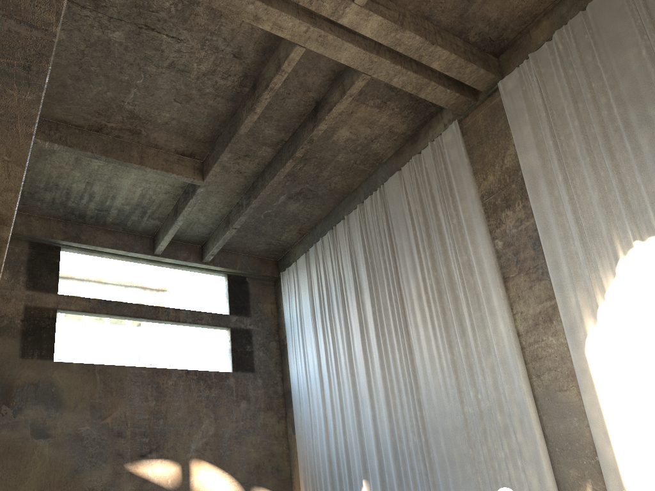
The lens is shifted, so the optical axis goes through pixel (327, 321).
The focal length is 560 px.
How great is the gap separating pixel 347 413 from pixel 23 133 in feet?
35.3

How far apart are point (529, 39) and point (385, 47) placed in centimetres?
274

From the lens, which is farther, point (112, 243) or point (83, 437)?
point (112, 243)

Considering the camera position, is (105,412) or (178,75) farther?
(105,412)

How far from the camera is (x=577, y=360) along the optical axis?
28.8 feet

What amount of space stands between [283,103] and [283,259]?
6.72 metres

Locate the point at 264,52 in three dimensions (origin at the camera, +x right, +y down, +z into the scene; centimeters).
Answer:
(-116, -495, 1035)

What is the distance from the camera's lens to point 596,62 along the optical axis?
9115 millimetres

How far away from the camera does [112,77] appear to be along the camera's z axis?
412 inches

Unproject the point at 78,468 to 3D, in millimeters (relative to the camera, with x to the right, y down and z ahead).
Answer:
(-5781, 3423, 13043)

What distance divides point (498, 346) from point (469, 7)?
603 cm

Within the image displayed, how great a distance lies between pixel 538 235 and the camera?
9.86 metres

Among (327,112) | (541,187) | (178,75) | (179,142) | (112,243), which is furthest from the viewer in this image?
(112,243)

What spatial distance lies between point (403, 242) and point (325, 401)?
4.69m

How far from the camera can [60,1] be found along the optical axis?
3.07 m

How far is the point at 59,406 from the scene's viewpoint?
1329cm

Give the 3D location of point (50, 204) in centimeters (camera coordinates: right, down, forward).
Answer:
(-687, -290, 1395)

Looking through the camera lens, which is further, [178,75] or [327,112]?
[327,112]

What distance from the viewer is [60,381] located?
13506 millimetres

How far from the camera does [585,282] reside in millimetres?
8921

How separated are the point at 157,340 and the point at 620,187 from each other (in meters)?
37.6

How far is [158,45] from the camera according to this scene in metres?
9.94

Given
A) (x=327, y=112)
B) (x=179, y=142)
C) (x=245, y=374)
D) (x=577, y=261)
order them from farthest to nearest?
(x=245, y=374) > (x=179, y=142) > (x=327, y=112) > (x=577, y=261)
